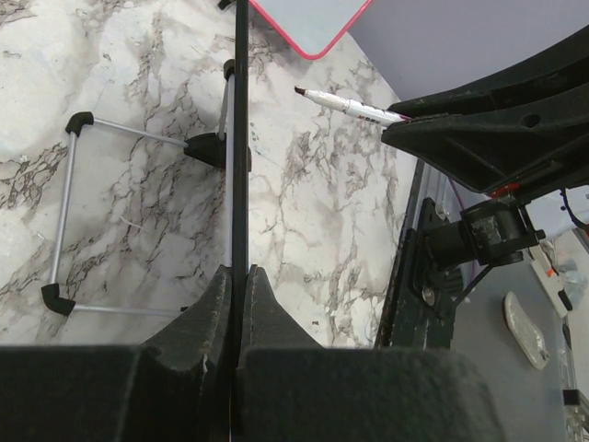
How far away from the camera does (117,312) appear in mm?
280

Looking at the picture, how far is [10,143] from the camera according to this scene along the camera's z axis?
0.872ft

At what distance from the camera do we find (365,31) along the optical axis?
0.738m

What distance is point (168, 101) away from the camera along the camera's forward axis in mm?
379

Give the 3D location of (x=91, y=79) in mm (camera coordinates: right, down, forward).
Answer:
(-175, -122, 327)

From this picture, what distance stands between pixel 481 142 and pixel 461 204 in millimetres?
575

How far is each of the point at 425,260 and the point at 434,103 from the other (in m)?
0.386

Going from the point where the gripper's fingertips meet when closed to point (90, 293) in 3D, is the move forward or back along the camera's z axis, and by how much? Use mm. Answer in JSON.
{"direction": "forward", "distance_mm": 124}

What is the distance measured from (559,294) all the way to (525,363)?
1.185 feet

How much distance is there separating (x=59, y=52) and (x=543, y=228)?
55.9 centimetres

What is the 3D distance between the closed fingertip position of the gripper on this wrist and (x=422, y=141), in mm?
166

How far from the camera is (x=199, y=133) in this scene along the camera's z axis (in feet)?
1.290

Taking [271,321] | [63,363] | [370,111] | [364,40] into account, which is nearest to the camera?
[63,363]

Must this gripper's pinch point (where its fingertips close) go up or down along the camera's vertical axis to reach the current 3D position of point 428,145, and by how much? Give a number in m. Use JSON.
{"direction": "up", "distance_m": 0.068}

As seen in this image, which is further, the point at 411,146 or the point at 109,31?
the point at 109,31

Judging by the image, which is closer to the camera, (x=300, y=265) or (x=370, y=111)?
(x=370, y=111)

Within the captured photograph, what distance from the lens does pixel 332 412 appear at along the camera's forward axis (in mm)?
31

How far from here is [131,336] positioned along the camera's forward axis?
0.926ft

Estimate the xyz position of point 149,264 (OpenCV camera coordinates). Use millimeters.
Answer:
(-117, 35, 310)

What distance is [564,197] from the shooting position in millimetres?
501

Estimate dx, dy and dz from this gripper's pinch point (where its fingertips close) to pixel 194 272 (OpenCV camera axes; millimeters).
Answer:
(-67, 24, 190)

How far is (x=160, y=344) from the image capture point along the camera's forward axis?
73mm

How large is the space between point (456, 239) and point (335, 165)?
210 millimetres

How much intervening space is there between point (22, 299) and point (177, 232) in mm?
128

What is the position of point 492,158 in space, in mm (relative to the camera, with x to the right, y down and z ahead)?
(123, -39, 257)

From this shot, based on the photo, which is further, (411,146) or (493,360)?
(493,360)

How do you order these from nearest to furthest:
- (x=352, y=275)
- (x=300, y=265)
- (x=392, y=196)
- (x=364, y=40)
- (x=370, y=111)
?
(x=370, y=111) < (x=300, y=265) < (x=352, y=275) < (x=392, y=196) < (x=364, y=40)
